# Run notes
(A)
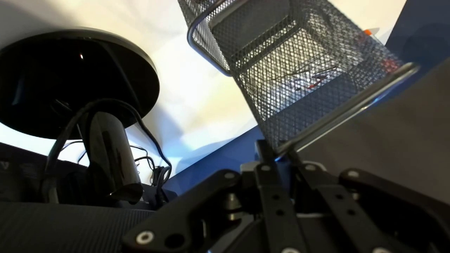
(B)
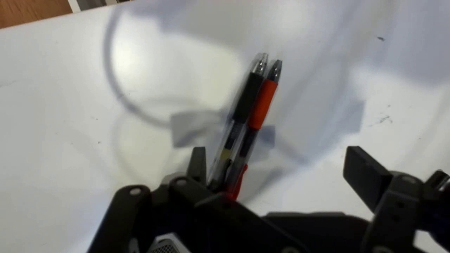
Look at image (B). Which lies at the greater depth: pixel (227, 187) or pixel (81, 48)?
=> Pixel (227, 187)
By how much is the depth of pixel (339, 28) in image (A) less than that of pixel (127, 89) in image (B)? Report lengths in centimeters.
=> 3.6 centimeters
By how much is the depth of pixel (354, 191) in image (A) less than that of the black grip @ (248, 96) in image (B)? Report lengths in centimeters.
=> 8.1 centimeters
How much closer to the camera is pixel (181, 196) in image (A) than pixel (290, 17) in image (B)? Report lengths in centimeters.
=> 8.7 centimeters
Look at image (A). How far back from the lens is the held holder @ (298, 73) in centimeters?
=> 15.6 centimeters
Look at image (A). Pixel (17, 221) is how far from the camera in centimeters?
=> 14.9 centimeters
